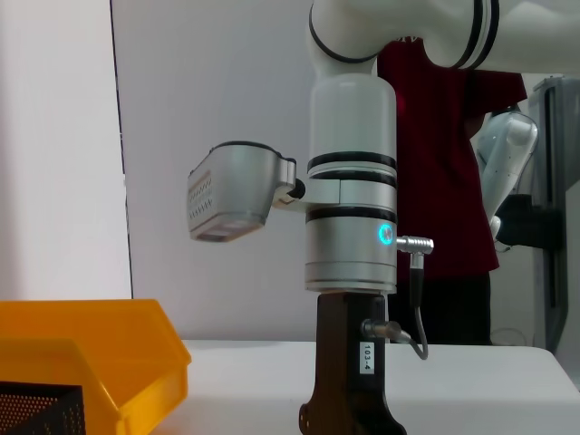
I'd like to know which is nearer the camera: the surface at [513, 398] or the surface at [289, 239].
The surface at [513, 398]
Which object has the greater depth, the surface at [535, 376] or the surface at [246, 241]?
The surface at [246, 241]
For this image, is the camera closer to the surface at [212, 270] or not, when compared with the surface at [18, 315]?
No
